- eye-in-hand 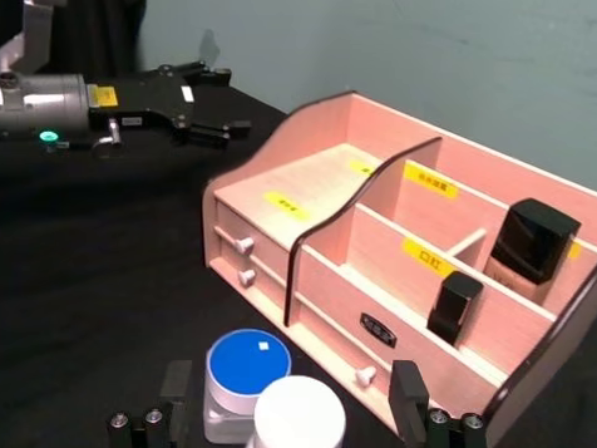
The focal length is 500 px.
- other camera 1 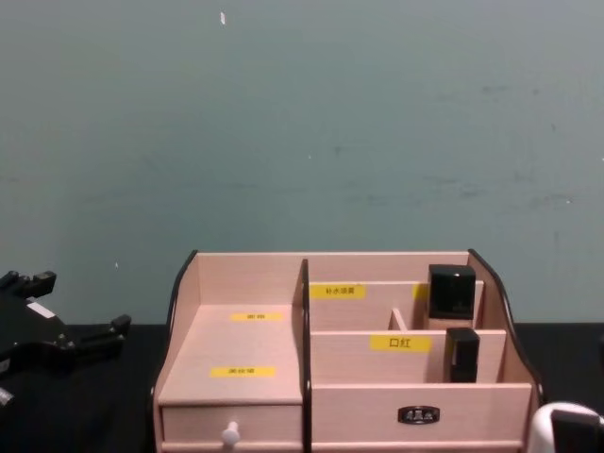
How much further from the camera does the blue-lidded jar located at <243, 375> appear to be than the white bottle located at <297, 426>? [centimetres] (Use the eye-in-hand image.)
Estimated 12.2 centimetres.
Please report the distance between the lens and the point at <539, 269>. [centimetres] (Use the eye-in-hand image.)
It's roughly 31.7 centimetres from the lens.
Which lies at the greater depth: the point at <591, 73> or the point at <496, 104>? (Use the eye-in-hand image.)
The point at <496, 104> is further.
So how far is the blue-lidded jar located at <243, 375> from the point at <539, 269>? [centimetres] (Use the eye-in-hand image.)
roughly 19.7 centimetres
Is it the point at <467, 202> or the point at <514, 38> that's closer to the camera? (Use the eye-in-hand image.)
The point at <467, 202>.
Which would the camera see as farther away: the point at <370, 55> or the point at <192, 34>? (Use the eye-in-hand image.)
Looks like the point at <192, 34>.
